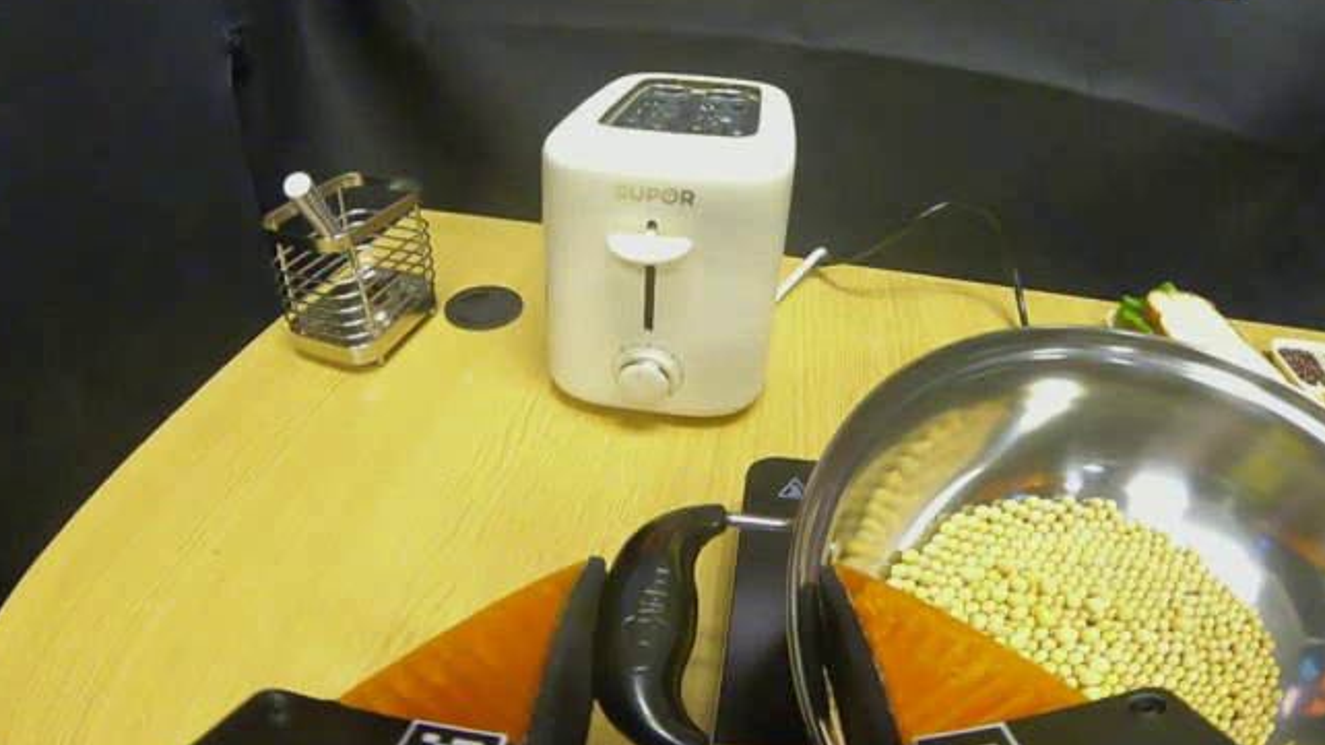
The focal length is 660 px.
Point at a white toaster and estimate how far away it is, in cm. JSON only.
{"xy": [667, 157], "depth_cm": 27.1}
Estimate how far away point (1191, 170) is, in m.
0.561
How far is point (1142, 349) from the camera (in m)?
0.234
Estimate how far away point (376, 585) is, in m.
0.210
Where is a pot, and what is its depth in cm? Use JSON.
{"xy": [1043, 411], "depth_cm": 23.3}
